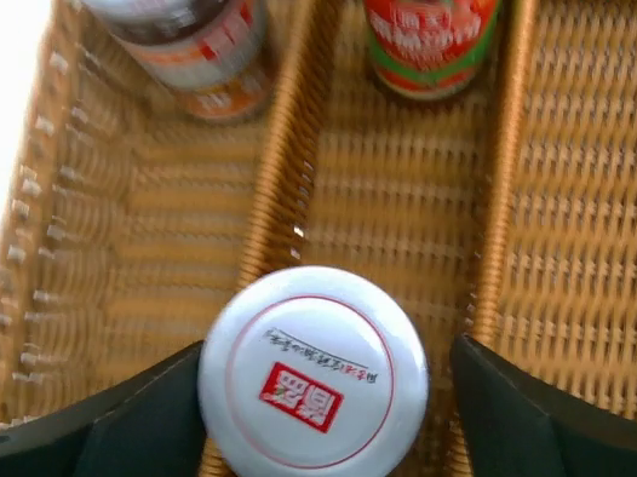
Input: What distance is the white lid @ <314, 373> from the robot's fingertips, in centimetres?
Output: 3.3 centimetres
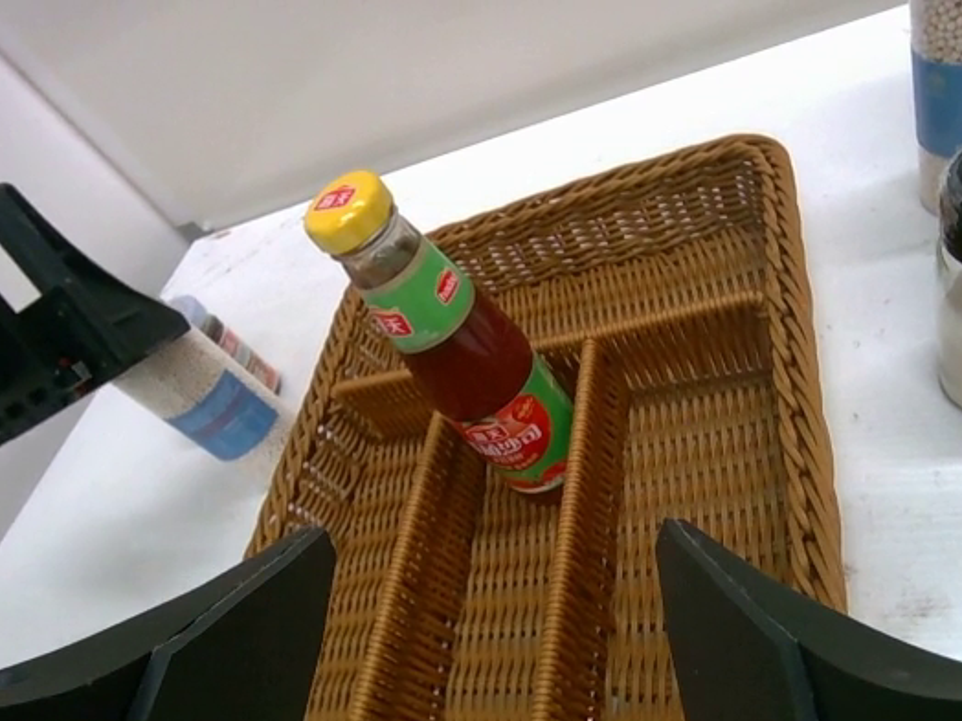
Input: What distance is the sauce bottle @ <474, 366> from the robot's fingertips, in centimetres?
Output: 16.3 centimetres
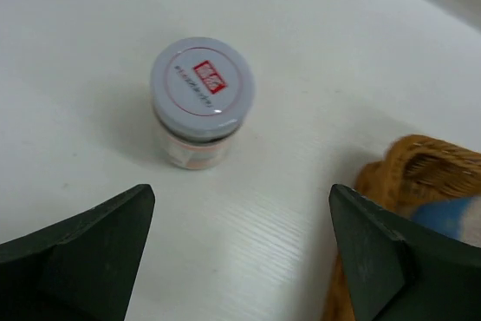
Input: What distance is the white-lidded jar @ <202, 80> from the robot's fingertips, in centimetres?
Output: 8.1 centimetres
